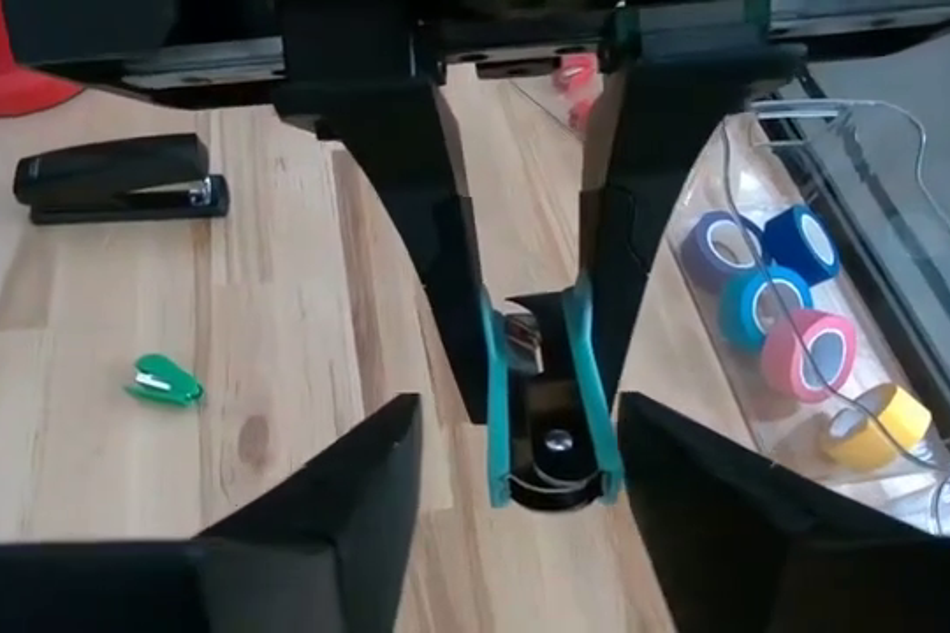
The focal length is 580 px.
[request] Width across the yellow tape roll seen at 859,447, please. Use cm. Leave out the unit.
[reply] 3.7
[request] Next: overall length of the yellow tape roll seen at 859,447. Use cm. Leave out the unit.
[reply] 5.9
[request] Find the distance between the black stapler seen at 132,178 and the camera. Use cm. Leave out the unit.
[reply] 36.5
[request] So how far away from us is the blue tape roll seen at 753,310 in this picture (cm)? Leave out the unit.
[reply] 39.4
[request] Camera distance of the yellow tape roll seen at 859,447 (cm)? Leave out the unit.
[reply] 35.0
